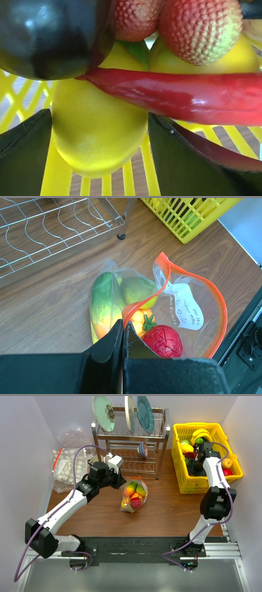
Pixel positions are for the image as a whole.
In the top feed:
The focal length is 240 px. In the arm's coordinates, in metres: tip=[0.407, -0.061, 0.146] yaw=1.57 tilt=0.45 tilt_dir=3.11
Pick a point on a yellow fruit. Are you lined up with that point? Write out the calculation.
Yellow fruit: at (96, 142)
Going straight down, the gripper lands at: (98, 112)
Error right in the image ≈ -0.001 m
Error up in the image ≈ -0.002 m
Image right, in the arm's axes = (cos(yaw), sin(yaw)) = (cos(1.57), sin(1.57)) = (0.001, 1.000)
Image up, in the arm's axes = (-sin(yaw), cos(yaw)) = (-1.000, 0.001)
Move = error right × image right + error up × image up = -0.001 × (0.001, 1.000) + (-0.002) × (-1.000, 0.001) = (0.002, -0.001) m
Target = tip + move = (0.407, -0.061) + (0.002, -0.001) = (0.409, -0.062) m
Distance to move = √(0.002² + (-0.001)²) = 0.002 m
Lined up (within 0.02 m)? 0.002 < 0.02, so yes
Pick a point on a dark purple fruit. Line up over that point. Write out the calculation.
Dark purple fruit: at (37, 6)
Going straight down, the gripper lands at: (98, 112)
Error right in the image ≈ -0.019 m
Error up in the image ≈ 0.069 m
Image right, in the arm's axes = (cos(yaw), sin(yaw)) = (cos(1.57), sin(1.57)) = (0.001, 1.000)
Image up, in the arm's axes = (-sin(yaw), cos(yaw)) = (-1.000, 0.001)
Move = error right × image right + error up × image up = -0.019 × (0.001, 1.000) + 0.069 × (-1.000, 0.001) = (-0.069, -0.019) m
Target = tip + move = (0.407, -0.061) + (-0.069, -0.019) = (0.338, -0.080) m
Distance to move = √((-0.069)² + (-0.019)²) = 0.072 m
Lined up to begin with (within 0.02 m)? 0.072 ≥ 0.02, so no
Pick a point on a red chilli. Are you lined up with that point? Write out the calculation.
Red chilli: at (195, 94)
Going straight down, the gripper lands at: (98, 112)
Error right in the image ≈ 0.038 m
Error up in the image ≈ 0.035 m
Image right, in the arm's axes = (cos(yaw), sin(yaw)) = (cos(1.57), sin(1.57)) = (0.001, 1.000)
Image up, in the arm's axes = (-sin(yaw), cos(yaw)) = (-1.000, 0.001)
Move = error right × image right + error up × image up = 0.038 × (0.001, 1.000) + 0.035 × (-1.000, 0.001) = (-0.035, 0.038) m
Target = tip + move = (0.407, -0.061) + (-0.035, 0.038) = (0.372, -0.023) m
Distance to move = √((-0.035)² + 0.038²) = 0.052 m
Lined up (within 0.02 m)? 0.052 ≥ 0.02, so no
